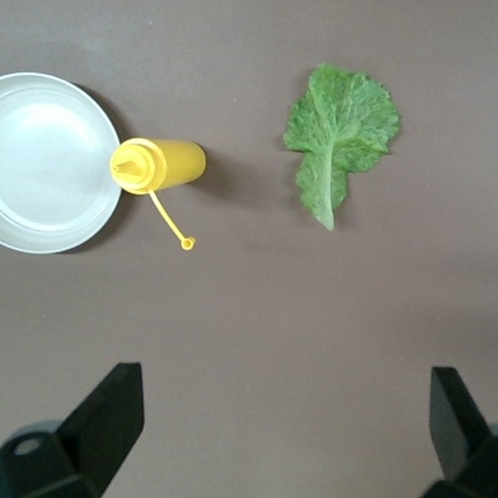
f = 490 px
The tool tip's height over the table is 397 mm.
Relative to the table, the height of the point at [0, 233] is 20 mm.
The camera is 552 mm above the table.
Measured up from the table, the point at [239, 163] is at 0 mm.
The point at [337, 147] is 18 mm above the table.
